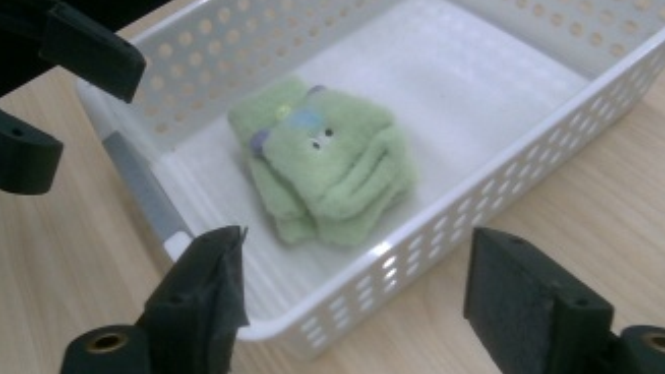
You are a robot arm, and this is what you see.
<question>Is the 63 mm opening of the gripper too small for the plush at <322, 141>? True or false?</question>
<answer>True</answer>
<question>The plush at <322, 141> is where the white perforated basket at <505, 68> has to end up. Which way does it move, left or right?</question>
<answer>Left</answer>
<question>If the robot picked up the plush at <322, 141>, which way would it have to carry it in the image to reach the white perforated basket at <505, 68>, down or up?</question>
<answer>Up</answer>
